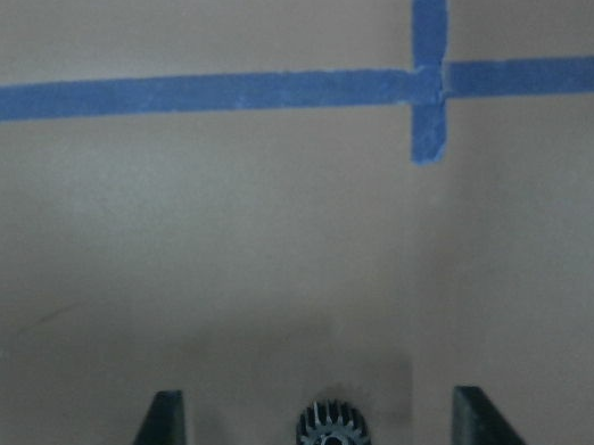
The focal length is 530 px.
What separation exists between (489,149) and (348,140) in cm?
4.0

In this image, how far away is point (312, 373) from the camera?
16.0cm

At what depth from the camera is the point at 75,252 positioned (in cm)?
15.2

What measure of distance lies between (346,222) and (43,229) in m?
0.088

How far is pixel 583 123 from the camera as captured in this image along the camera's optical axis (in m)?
0.150

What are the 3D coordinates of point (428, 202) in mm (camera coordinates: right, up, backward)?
(38, 6, -153)

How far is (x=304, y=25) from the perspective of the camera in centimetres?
14.4

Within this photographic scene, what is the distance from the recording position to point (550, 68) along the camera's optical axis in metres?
0.148

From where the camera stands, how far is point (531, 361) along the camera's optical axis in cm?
16.1

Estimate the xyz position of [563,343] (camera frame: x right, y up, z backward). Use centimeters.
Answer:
(7.9, -3.6, -16.1)

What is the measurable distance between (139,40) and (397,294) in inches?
4.05

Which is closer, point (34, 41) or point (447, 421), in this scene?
point (34, 41)

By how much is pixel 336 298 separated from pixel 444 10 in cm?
8.6

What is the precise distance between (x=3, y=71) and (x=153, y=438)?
0.107 m

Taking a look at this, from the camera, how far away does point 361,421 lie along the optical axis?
160mm

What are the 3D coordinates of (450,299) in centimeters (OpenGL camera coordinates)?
(4.5, -2.3, -15.8)

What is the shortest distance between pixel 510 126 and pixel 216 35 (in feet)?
0.280

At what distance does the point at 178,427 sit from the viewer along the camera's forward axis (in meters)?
0.140

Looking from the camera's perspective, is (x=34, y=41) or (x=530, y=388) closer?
(x=34, y=41)

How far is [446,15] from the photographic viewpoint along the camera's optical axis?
0.474ft
